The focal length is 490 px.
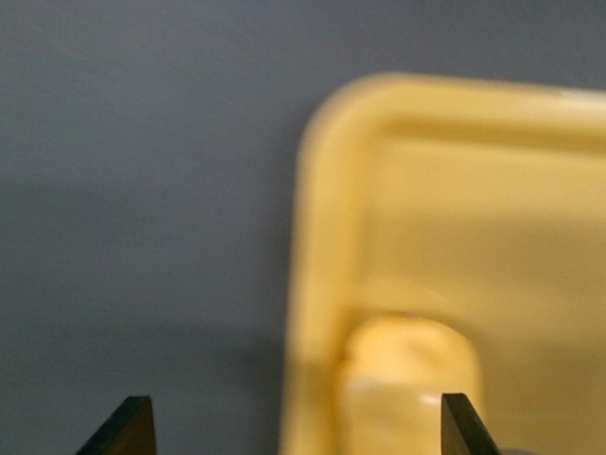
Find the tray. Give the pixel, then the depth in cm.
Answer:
(580, 223), 21.6 cm

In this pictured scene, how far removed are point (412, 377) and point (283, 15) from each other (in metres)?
0.160

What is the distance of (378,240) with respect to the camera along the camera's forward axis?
0.225 meters

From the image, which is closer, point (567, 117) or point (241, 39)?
point (567, 117)

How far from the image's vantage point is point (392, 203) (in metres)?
0.221

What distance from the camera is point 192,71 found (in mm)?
223

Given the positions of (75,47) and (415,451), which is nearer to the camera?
(415,451)

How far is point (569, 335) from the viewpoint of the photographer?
0.227 m

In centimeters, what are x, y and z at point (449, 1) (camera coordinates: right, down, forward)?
(6.3, -9.6, 20.8)

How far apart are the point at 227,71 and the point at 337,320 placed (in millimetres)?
122

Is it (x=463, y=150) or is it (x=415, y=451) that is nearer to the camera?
(x=415, y=451)

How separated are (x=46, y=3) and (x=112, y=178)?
0.080 m

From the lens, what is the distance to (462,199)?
0.219 meters

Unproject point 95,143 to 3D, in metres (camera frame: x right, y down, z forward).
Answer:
(-0.096, -0.039, 0.234)

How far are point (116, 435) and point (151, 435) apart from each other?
0.090 feet

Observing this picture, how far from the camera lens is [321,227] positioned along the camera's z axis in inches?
7.99

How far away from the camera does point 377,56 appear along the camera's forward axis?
0.215 metres

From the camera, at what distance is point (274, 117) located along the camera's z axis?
22.4 centimetres
